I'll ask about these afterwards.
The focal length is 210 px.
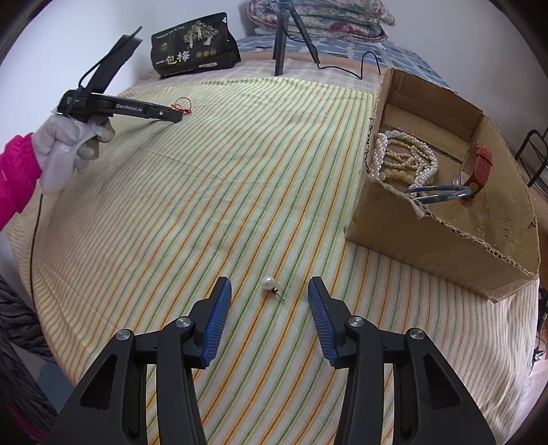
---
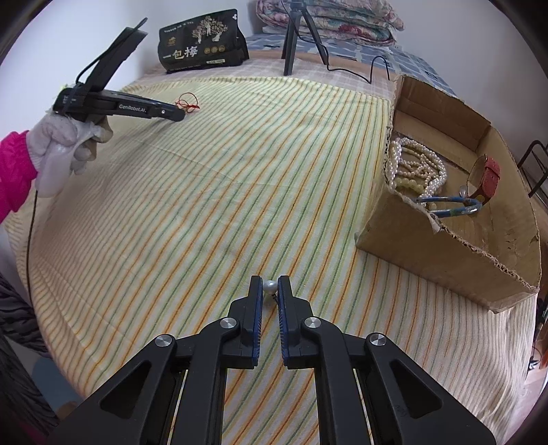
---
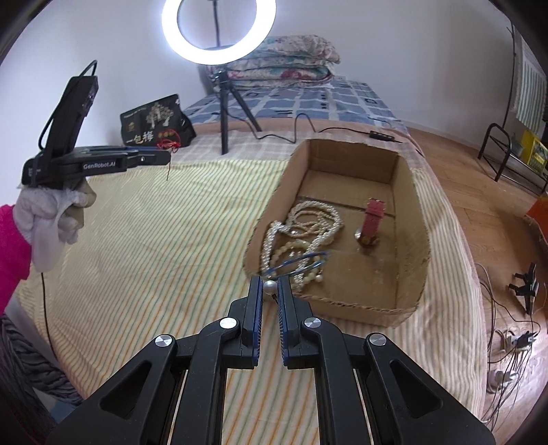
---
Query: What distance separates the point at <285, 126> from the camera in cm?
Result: 52.2 cm
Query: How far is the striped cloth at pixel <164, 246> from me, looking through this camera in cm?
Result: 28.3 cm
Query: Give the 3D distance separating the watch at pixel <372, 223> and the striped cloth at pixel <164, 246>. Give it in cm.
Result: 27.7 cm
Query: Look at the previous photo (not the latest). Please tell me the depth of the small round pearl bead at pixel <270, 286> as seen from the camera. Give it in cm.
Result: 12.4 cm
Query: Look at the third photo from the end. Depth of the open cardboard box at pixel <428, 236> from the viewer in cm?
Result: 9.0 cm
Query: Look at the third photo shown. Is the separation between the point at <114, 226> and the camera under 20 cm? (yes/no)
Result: No
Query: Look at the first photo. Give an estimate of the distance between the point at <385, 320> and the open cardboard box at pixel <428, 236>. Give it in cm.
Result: 5.9 cm
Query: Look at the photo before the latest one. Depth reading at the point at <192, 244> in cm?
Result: 14.9 cm
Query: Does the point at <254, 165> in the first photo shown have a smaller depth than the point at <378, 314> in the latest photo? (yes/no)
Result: No
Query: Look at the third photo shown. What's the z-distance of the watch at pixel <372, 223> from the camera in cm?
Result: 21.0 cm
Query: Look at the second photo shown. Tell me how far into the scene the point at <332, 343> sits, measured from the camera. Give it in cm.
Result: 6.4 cm
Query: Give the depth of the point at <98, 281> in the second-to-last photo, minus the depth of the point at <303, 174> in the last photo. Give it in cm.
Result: -21.2 cm
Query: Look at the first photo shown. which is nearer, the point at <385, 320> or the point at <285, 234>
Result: The point at <385, 320>
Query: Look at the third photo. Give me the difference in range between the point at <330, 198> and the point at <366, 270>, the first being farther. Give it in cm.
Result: 8.5 cm
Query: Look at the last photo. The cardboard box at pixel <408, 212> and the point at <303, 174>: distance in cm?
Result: 18.2 cm
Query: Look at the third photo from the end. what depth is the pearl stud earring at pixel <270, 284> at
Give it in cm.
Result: 12.9 cm
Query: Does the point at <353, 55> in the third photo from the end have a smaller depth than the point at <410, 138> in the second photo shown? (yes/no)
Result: No
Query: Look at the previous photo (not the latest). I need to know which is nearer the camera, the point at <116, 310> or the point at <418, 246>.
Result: The point at <418, 246>
